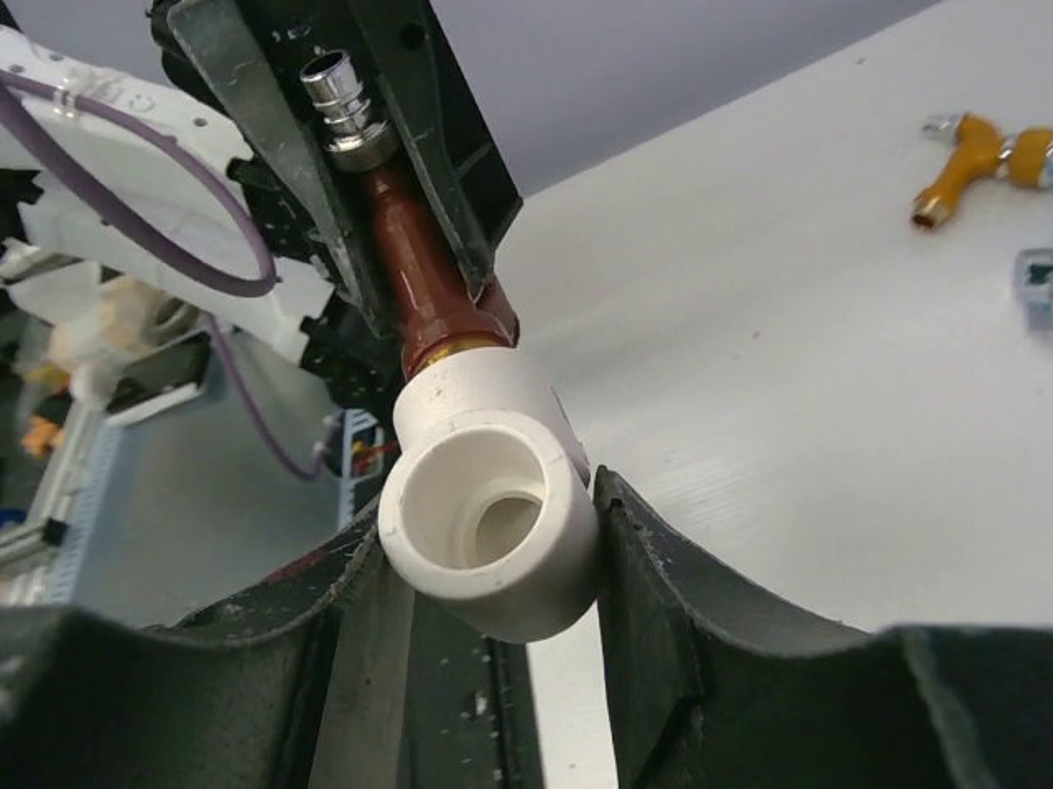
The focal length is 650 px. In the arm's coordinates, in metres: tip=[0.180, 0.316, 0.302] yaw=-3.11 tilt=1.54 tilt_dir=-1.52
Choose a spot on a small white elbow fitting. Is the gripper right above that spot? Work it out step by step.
Small white elbow fitting: pixel (487, 516)
Where the gripper would land: (510, 487)
Gap right in the image ≈ 0.008 m (measured parallel to the ground, though from here the point appears left of the landing spot)
Gap up in the image ≈ -0.023 m
Image right, in the arm's axes = (cos(yaw), sin(yaw)) = (cos(-3.11), sin(-3.11)) = (-1.000, -0.032)
Image up, in the arm's axes = (-sin(yaw), cos(yaw)) = (0.032, -1.000)
Move = gap right × image right + gap up × image up = 0.008 × (-1.000, -0.032) + (-0.023) × (0.032, -1.000) = (-0.009, 0.023) m
Goal = tip + move = (0.180, 0.316) + (-0.009, 0.023) = (0.171, 0.339) m
Distance to move = √((-0.009)² + 0.023²) = 0.025 m
Lined up (within 0.02 m)? 0.025 ≥ 0.02, so no
